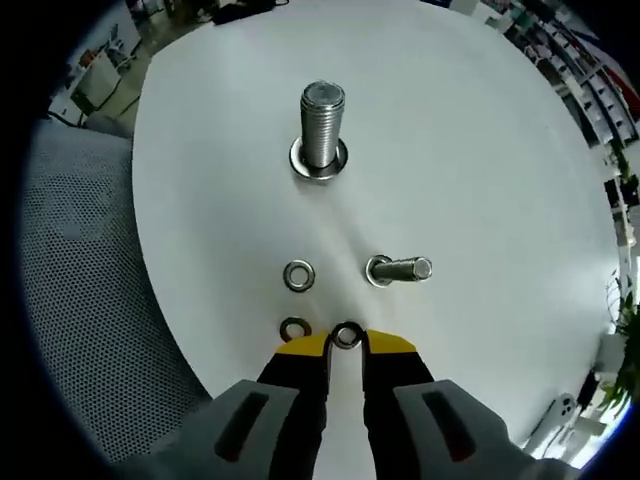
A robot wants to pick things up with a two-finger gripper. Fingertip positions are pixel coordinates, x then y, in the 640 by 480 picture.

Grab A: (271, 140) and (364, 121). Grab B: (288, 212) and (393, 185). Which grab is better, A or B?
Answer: A

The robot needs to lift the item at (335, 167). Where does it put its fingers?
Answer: [[282, 134], [359, 137]]

